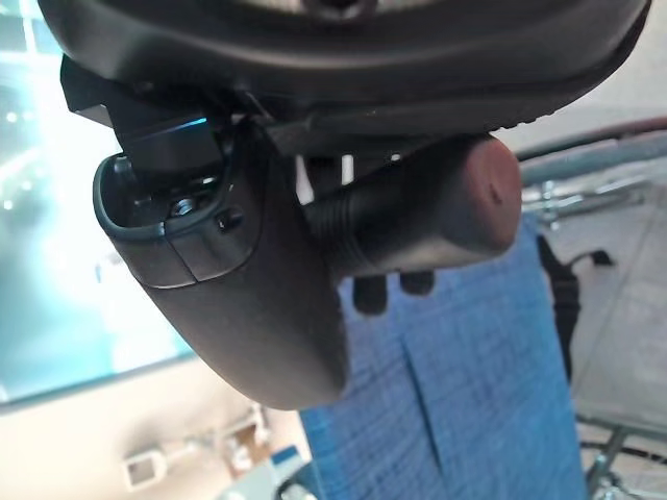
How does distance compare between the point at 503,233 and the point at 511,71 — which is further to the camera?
the point at 503,233

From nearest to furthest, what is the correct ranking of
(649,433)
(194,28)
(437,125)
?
(194,28), (437,125), (649,433)

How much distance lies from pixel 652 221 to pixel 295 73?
0.788 m

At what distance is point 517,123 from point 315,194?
81 mm

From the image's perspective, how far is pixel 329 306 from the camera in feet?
0.231

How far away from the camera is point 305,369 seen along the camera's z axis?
7.2 cm

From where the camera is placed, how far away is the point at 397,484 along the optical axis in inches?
7.99

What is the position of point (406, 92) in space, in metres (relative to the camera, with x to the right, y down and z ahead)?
(0.012, -0.026, 0.048)

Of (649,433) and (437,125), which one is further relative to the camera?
(649,433)

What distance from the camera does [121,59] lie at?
4.4 centimetres

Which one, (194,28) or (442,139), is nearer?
(194,28)

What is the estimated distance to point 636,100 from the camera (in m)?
0.546

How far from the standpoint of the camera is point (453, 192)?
0.217ft

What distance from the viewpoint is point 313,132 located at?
65 mm

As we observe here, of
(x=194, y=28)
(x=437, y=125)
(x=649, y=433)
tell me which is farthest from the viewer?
(x=649, y=433)

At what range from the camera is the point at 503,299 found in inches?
13.65

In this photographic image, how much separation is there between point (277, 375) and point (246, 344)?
0.013 m

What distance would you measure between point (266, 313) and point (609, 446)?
30.70 inches

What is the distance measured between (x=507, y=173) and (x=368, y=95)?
42 millimetres

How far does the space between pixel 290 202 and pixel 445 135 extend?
3.7 centimetres

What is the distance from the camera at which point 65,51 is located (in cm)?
4.3

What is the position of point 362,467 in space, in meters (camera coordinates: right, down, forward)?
(0.020, 0.125, 0.189)

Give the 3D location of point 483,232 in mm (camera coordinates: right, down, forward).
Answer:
(33, -6, 68)
